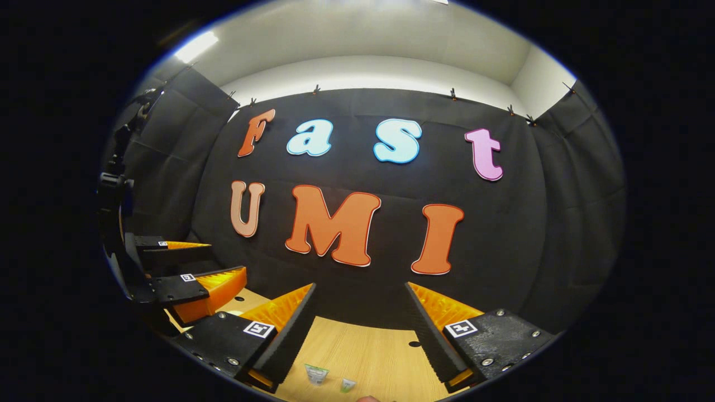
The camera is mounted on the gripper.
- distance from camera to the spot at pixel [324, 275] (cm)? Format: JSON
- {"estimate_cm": 67.6}
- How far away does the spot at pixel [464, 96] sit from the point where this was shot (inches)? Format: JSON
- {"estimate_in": 26.7}
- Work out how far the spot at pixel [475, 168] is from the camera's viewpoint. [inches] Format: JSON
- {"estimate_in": 23.8}
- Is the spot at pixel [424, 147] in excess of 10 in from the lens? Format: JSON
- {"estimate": true}
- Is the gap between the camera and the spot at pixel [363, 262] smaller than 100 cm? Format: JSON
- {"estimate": true}
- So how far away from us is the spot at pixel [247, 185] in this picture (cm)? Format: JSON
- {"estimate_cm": 78.7}
